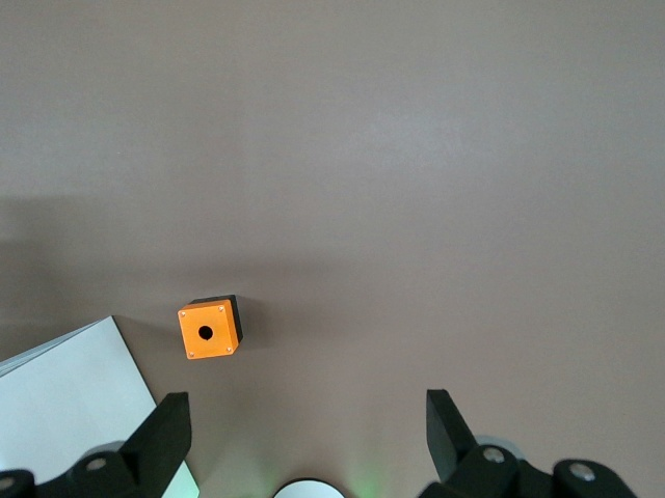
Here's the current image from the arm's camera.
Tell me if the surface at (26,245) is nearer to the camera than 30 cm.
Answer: No.
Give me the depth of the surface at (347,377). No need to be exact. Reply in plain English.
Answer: Looking through the camera, the surface at (347,377) is about 66 cm away.
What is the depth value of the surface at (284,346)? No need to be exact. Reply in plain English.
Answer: The depth of the surface at (284,346) is 66 cm.
